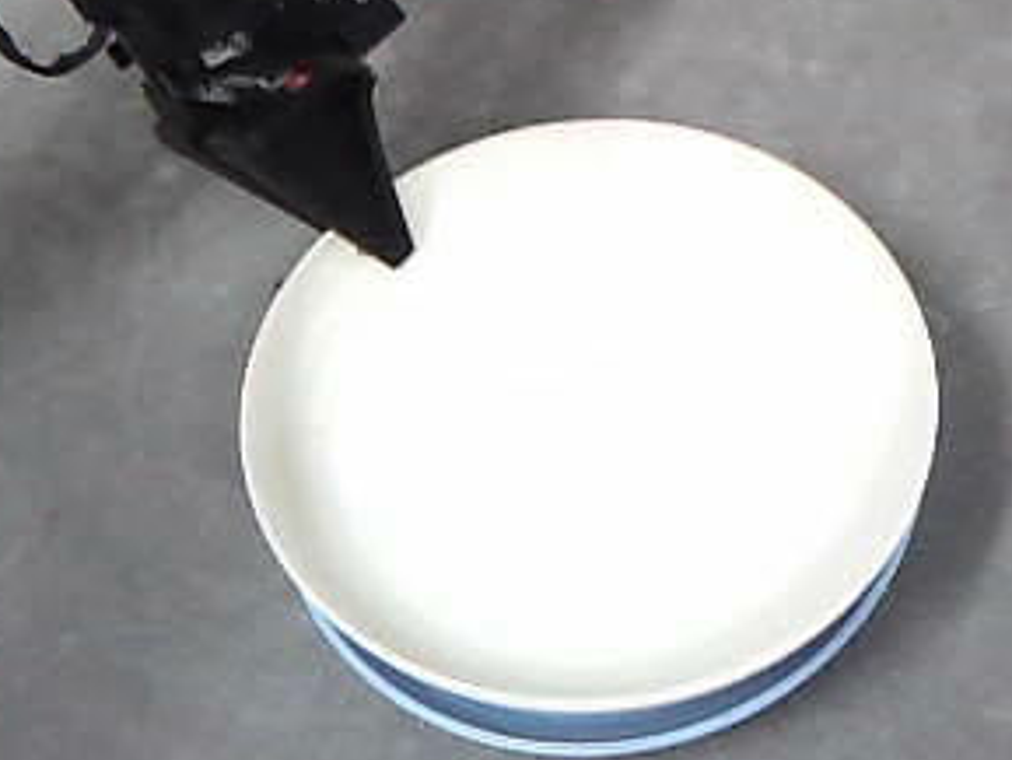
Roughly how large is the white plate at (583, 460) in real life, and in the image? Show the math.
Actual size ≈ 20.7 cm
Edges: (243, 416), (933, 416)
Size in pixels = 933 − 243 = 690 px
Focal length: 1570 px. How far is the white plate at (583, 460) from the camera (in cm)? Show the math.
Depth = focal length × actual size / size in pixels = 1570 × 20.7 / 690 = 47.1 cm
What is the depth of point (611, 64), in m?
0.62
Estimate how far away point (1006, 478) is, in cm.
47.9
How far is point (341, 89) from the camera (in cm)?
48.0
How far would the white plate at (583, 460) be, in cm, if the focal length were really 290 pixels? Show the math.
Depth = focal length × actual size / size in pixels = 290 × 20.7 / 690 = 8.7 cm
